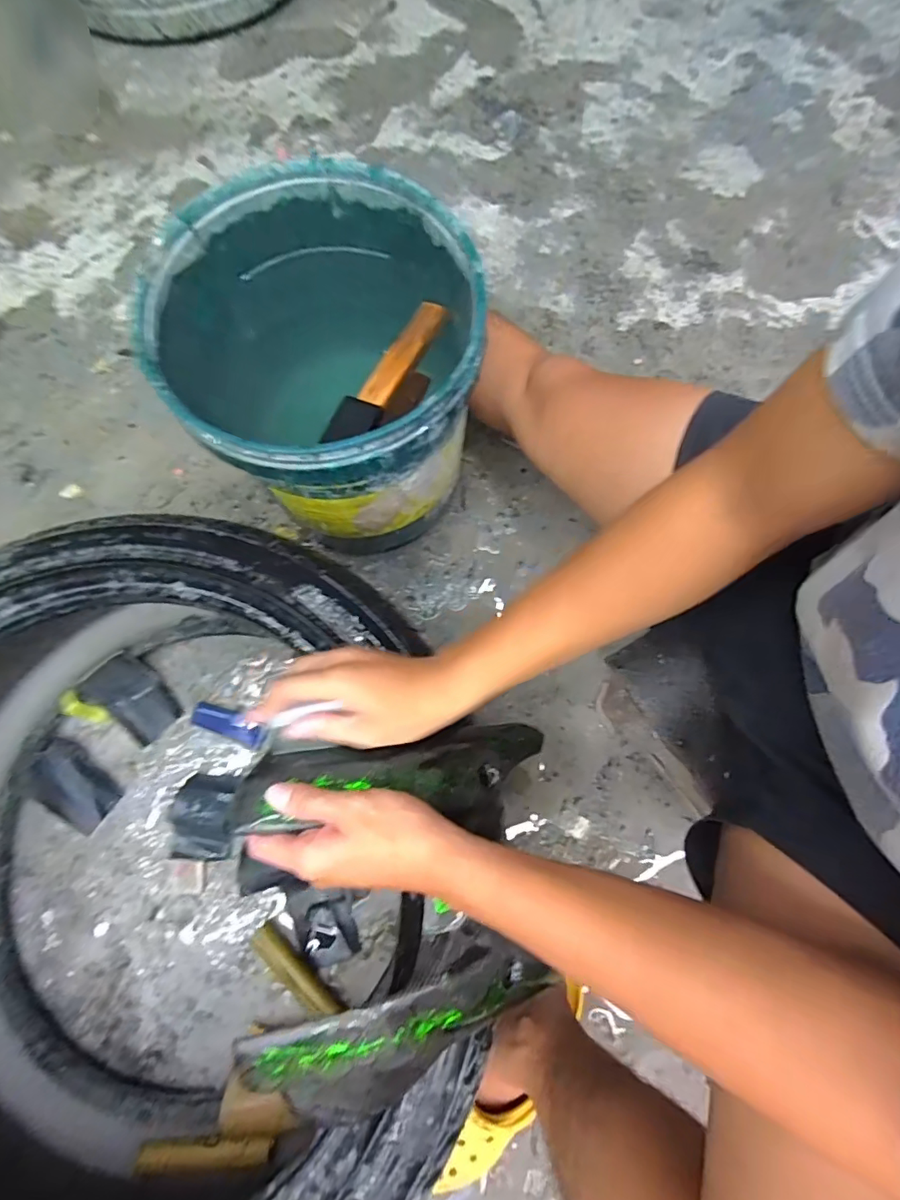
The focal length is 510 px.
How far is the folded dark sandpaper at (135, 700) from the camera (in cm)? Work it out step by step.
Edge pixels: (100, 666), (165, 730)
Actual size parallel to the image plane ≈ 11.7 cm
Size in the image = √((165 − 100)² + (730 − 666)²) = 91 px
Distance = focal length × actual size ÷ size in the image = 510 × 11.7 ÷ 91 = 65.6 cm
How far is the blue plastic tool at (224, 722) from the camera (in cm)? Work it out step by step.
Edge pixels: (194, 708), (266, 739)
Actual size parallel to the image plane ≈ 10.3 cm
Size in the image = √((266 − 194)² + (739 − 708)²) = 78 px
Distance = focal length × actual size ÷ size in the image = 510 × 10.3 ÷ 78 = 67.3 cm
